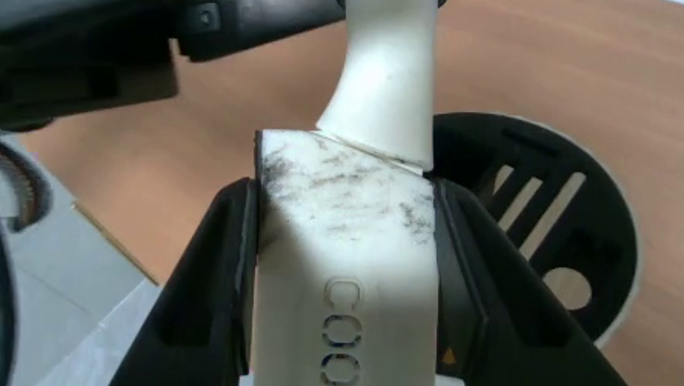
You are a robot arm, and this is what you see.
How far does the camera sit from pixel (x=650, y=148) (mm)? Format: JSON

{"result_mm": 505}

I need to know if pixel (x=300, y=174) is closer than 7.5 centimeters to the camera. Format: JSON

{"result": false}

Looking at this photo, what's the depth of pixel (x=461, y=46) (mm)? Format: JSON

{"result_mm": 640}

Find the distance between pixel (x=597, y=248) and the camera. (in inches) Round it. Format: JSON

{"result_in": 9}

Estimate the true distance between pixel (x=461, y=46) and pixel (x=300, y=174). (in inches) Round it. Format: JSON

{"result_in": 22}

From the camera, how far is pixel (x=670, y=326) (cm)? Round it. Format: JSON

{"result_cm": 40}

